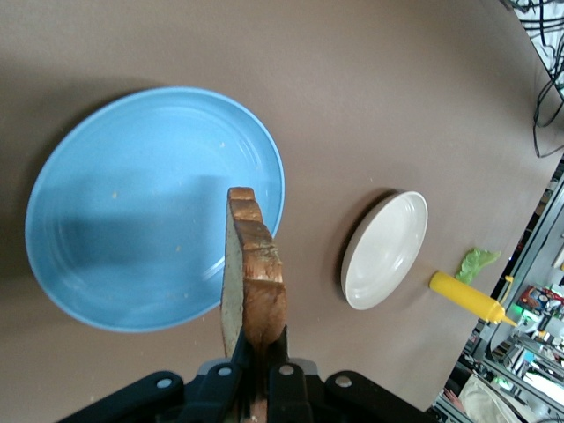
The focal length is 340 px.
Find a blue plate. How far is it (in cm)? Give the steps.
Position in the image: (126, 216)
Edges: (68, 313), (235, 102)
Apparent span = sqrt((235 - 68)**2 + (313 - 102)**2) = 269 px
Actual span ~ 19.1 cm
Depth = focal length * actual span / apparent span = 340 * 19.1 / 269 = 24.1 cm
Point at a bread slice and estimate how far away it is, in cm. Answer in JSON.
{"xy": [253, 294], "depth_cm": 13.1}
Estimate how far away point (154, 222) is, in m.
0.268
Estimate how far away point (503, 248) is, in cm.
115.8
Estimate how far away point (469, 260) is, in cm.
90.0
